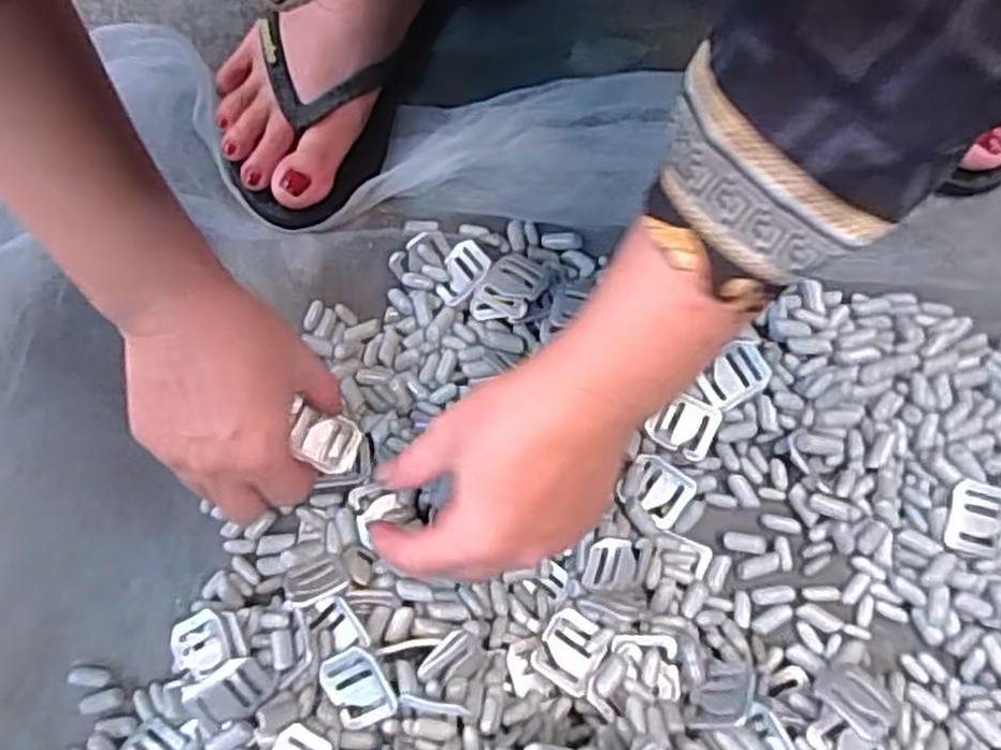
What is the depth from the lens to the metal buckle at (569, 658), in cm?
39.4
